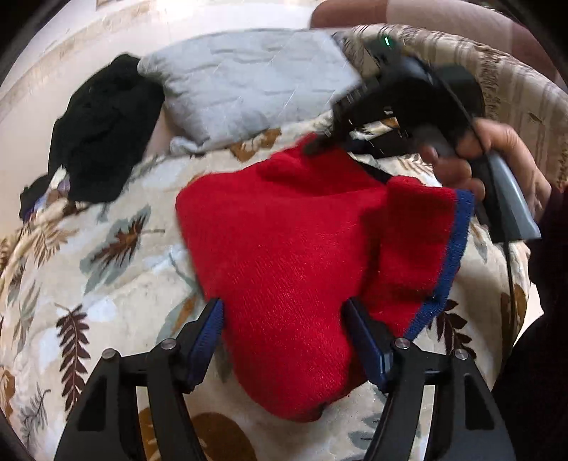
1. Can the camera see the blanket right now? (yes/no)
yes
